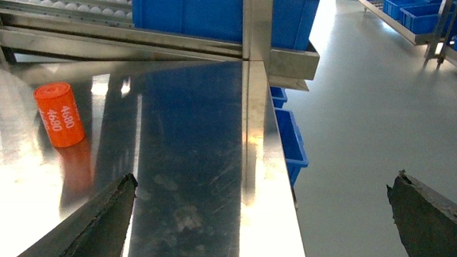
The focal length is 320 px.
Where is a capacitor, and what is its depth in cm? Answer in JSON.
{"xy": [59, 115], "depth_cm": 43.3}
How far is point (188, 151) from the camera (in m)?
0.458
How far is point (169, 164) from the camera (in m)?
0.433
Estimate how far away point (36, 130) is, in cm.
49.9
